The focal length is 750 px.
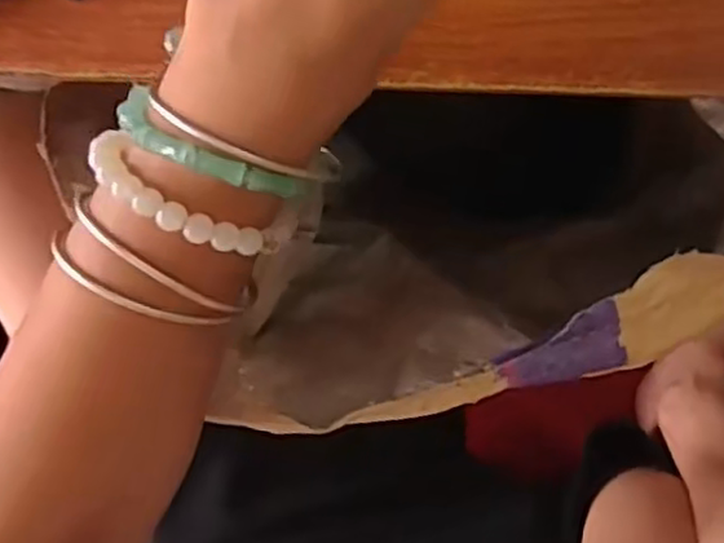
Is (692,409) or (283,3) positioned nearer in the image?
(283,3)

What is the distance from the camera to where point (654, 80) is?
22.9 centimetres

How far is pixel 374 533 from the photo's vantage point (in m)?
0.401

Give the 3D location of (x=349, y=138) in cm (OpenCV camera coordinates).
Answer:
(-0.8, -12.5, 70.8)

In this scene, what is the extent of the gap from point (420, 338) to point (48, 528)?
0.558ft

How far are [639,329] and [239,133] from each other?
6.82 inches

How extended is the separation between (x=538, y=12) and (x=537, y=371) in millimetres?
138

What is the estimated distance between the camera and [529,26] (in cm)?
23.6

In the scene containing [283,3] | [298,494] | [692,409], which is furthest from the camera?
[298,494]

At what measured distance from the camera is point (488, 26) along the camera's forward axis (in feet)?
0.786

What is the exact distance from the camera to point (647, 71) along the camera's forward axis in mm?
229

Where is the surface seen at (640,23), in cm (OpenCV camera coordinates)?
(9.1, -8.0, 22.5)

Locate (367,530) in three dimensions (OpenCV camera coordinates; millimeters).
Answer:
(8, 125, 402)

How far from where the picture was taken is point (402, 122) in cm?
70.0

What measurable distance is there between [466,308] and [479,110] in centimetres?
34.9

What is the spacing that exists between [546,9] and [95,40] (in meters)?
0.159

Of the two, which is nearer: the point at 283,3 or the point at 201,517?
the point at 283,3

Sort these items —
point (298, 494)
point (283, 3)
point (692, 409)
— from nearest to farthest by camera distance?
1. point (283, 3)
2. point (692, 409)
3. point (298, 494)

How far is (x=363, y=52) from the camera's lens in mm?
197

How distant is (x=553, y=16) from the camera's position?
9.18 inches

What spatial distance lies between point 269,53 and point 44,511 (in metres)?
0.147

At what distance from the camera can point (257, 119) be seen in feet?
0.668
